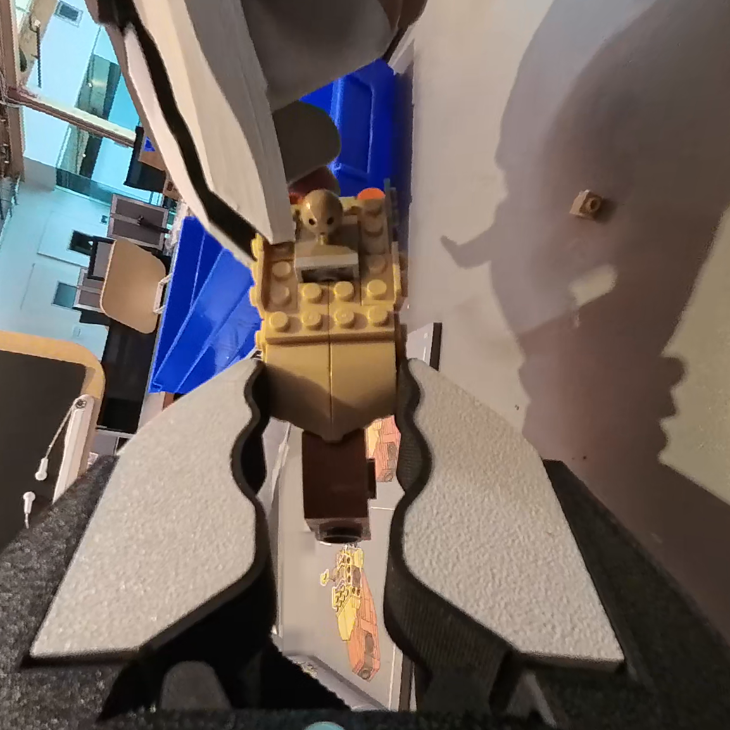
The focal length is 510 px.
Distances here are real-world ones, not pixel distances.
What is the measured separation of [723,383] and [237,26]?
149mm

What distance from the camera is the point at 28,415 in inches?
21.50

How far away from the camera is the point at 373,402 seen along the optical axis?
12.4 centimetres

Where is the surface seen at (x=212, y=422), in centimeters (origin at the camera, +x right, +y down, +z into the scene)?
(-3.1, 1.2, 9.9)

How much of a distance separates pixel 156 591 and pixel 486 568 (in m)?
0.046

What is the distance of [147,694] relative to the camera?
59 millimetres

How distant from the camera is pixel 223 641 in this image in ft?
0.215

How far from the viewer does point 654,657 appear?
6.1 cm

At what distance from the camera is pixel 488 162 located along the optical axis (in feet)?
0.874

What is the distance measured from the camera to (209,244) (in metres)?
0.570

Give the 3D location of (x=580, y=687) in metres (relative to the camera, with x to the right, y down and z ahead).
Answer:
(0.024, 0.037, 0.058)

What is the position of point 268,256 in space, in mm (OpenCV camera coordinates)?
(-26, -27, 134)

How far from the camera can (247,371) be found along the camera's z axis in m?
0.116

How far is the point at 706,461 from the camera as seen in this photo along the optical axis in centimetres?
14.0
